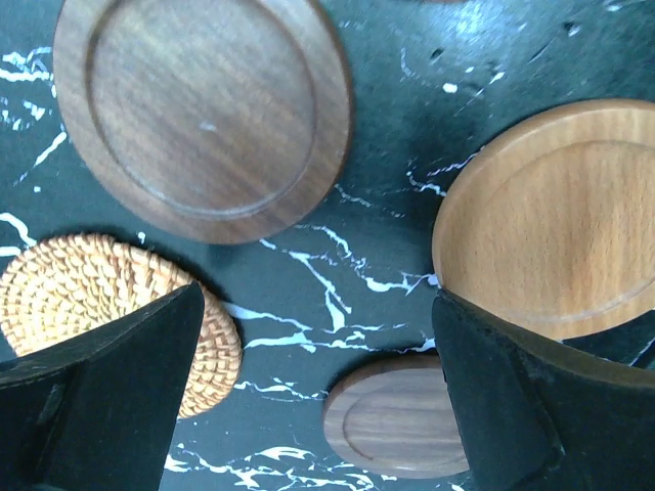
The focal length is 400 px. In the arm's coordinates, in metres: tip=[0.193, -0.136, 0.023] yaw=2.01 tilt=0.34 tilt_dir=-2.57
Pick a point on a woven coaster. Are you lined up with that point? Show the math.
Woven coaster: at (74, 283)
Where the gripper would land: (316, 284)
Error right in the picture ≈ -0.096 m
Error up in the picture ≈ 0.000 m
Picture right, in the arm's axes = (cos(yaw), sin(yaw)) = (cos(2.01), sin(2.01)) = (-0.425, 0.905)
Picture up, in the arm's axes = (-sin(yaw), cos(yaw)) = (-0.905, -0.425)
Move = error right * picture right + error up * picture up = -0.096 * (-0.425, 0.905) + 0.000 * (-0.905, -0.425) = (0.041, -0.087) m
New position = tip + move = (0.193, -0.136) + (0.041, -0.087) = (0.234, -0.223) m
Length of the move = sqrt(0.041^2 + (-0.087)^2) = 0.096 m
Lined up (within 0.02 m)? 0.096 >= 0.02, so no
